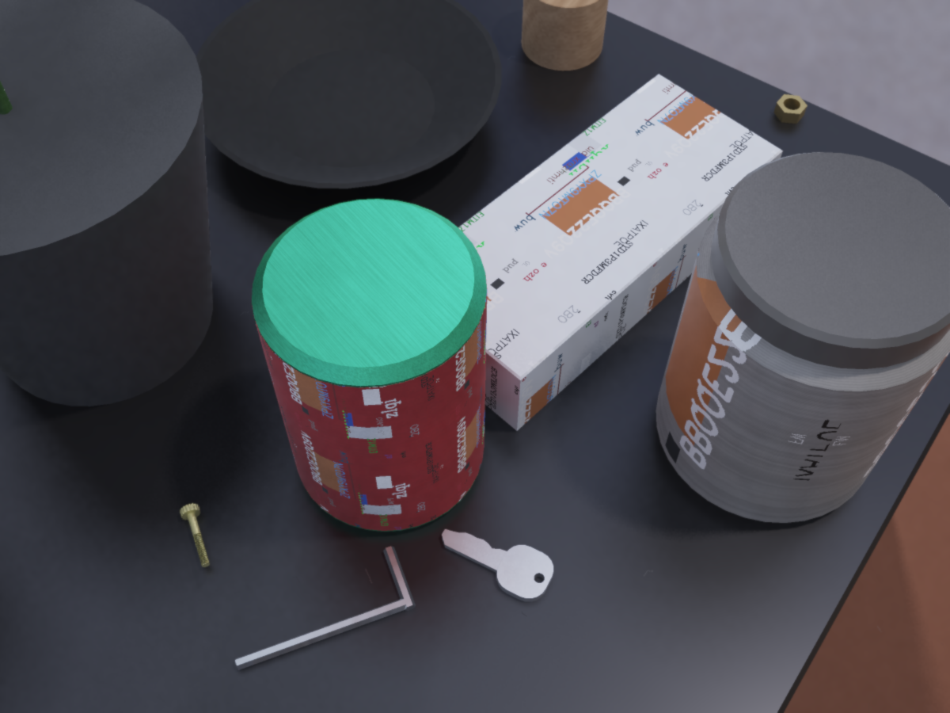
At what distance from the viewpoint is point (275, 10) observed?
54.5cm

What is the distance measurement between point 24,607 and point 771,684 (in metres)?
0.27

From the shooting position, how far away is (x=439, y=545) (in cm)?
40.4

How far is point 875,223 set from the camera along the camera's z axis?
33.7cm

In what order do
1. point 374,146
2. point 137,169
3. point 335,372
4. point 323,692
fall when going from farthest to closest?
point 374,146
point 323,692
point 137,169
point 335,372

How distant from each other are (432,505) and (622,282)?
116 millimetres

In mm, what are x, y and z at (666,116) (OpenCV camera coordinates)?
(85, -107, 476)

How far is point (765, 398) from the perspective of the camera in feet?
1.12

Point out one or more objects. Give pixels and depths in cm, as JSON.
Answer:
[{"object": "nut", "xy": [792, 104], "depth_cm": 53.3}, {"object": "key", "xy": [506, 564], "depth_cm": 39.6}]

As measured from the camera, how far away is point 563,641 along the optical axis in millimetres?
384

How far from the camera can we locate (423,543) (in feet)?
1.33

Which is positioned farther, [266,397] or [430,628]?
[266,397]

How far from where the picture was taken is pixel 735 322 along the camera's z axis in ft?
1.10

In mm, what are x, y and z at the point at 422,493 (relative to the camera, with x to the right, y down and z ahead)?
(-19, 49, 383)

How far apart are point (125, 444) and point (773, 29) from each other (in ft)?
2.27

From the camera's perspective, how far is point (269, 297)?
33.1 centimetres

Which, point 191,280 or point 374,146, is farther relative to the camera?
point 374,146

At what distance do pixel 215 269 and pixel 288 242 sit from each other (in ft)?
0.48
